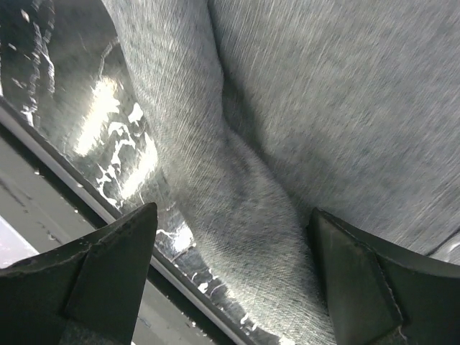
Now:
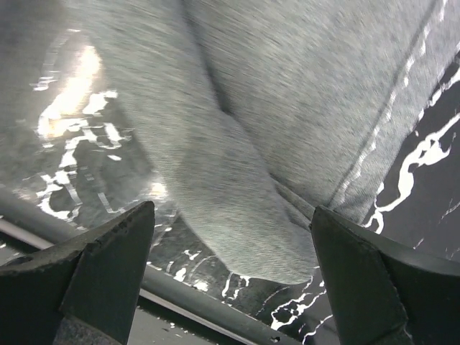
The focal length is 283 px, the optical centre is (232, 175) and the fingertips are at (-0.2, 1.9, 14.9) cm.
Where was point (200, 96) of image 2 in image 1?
[208, 129]
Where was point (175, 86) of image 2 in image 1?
[181, 115]
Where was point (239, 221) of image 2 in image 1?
[249, 271]
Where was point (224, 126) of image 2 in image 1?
[236, 162]
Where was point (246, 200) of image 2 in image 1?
[254, 248]
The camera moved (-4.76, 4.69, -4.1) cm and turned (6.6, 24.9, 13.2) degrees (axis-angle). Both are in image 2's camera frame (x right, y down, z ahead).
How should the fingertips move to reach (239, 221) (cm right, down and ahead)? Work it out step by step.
In image 1: (249, 271)
Lens distortion: small
Corrected for the turn = (249, 271) rotated by (-6.6, -24.9, -13.2) degrees = (149, 324)
Shift in y = 324 - 221 = 103 px
Pixels from centre = 324 - 175 = 149 px
Depth = (focal length * move down - pixels from centre * move ahead) / shift = (283 * 4.69 - 149 * (-4.1)) / 103 = (1327.27 - (-610.9)) / 103 = 1938.17 / 103 = 18.8 cm
Right of the camera = (x - centre x) * depth / focal length = (239 - 232) * 18.8 / 283 = 0.5 cm
Down from the camera = (y - centre y) * depth / focal length = (221 - 175) * 18.8 / 283 = 3.1 cm
From the fingertips = (right, down, depth) - fingertips = (0.5, 3.1, 18.8) - (-0.2, 1.9, 14.9) = (0.7, 1.2, 3.9) cm
Between the fingers? no
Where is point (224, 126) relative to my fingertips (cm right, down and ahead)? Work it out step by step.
In image 1: (236, 162)
Lens distortion: small
Corrected for the turn = (236, 162) rotated by (-6.6, -24.9, -13.2) degrees = (107, 210)
Shift in x = 107 - 224 = -117 px
Pixels from centre = 107 - 232 = -125 px
Depth = (focal length * move right - pixels from centre * move ahead) / shift = (283 * (-4.76) - (-125) * (-4.1)) / (-117) = (-1347.08 - 512.5) / (-117) = -1859.58 / (-117) = 15.9 cm
Right of the camera = (x - centre x) * depth / focal length = (224 - 232) * 15.9 / 283 = -0.4 cm
Down from the camera = (y - centre y) * depth / focal length = (126 - 175) * 15.9 / 283 = -2.8 cm
From the fingertips = (right, down, depth) - fingertips = (-0.4, -2.8, 15.9) - (-0.2, 1.9, 14.9) = (-0.2, -4.7, 1.0) cm
Between the fingers? no
